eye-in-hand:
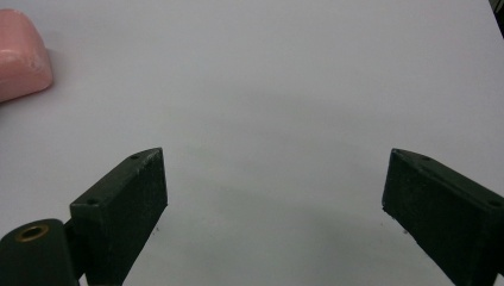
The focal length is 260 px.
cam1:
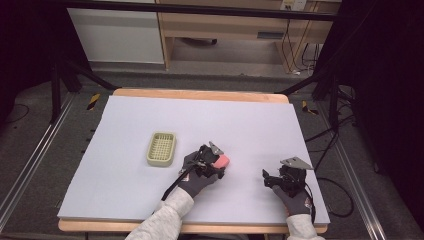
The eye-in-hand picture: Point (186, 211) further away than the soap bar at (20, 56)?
no
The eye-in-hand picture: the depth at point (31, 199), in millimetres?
121 mm
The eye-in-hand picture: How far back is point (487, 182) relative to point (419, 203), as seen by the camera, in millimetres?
59 mm
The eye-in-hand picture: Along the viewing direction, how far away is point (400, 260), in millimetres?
112 mm
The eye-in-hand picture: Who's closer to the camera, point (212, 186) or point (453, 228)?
point (453, 228)
